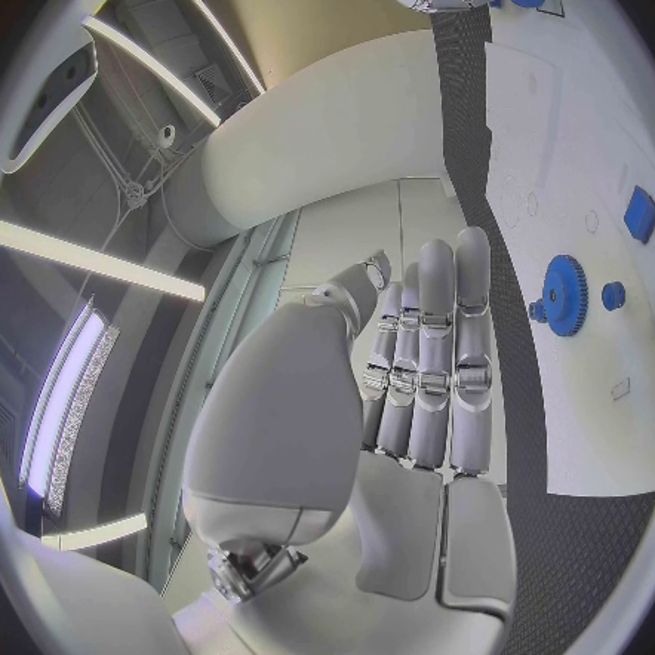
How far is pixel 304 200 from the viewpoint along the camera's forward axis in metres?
1.266

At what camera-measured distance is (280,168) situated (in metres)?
1.105

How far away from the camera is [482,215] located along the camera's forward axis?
0.293 metres

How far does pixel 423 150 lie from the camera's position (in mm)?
848

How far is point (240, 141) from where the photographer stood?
101.3cm

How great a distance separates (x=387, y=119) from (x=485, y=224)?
83.7 cm

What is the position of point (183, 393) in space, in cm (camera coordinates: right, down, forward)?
(-130.0, 46.2, 151.0)

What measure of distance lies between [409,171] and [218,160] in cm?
125.8

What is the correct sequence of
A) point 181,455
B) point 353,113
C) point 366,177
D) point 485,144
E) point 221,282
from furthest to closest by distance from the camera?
point 221,282, point 181,455, point 366,177, point 353,113, point 485,144

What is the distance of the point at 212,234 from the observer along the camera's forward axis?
1.635m

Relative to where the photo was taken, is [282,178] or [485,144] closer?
[485,144]

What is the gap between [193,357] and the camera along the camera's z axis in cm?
162.1

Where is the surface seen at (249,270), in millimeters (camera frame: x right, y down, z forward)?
(-896, -527, 2195)

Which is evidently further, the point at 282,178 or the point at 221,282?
the point at 221,282

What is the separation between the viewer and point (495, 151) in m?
0.191

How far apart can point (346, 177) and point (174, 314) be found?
69.88 inches

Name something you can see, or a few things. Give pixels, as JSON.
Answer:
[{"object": "gear", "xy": [565, 294]}]

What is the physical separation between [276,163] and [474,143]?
115.8 cm
